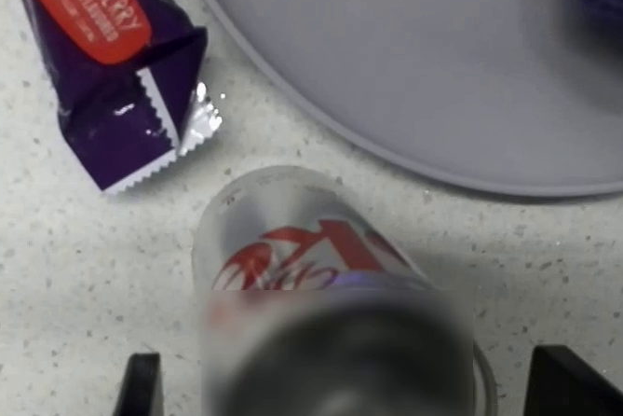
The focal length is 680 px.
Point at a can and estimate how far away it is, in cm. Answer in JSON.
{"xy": [299, 243], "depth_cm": 15.1}
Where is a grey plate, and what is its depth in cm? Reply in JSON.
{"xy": [453, 131], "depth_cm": 20.2}
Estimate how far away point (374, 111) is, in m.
0.197
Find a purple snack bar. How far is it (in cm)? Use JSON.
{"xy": [123, 92], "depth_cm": 17.7}
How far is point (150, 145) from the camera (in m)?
0.186
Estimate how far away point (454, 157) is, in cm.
20.3
